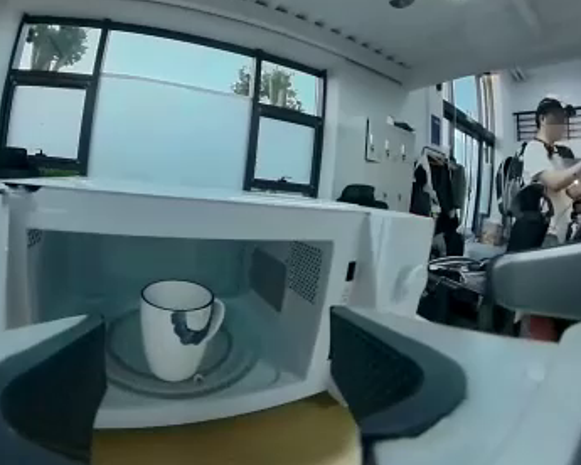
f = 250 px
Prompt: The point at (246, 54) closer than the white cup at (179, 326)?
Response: no

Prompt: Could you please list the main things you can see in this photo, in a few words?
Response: Microwave, mug, gripper jaws, windows, person, hanging clothes

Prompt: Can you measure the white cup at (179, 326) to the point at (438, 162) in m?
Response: 4.22 meters

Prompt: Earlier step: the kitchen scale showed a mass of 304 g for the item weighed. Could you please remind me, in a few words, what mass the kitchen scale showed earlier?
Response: 304 g

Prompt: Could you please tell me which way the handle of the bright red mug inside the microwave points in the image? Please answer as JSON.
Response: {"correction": "The mug is white, not bright red.", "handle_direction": "right"}

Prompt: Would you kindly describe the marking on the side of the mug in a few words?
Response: A dark blue-grey patch

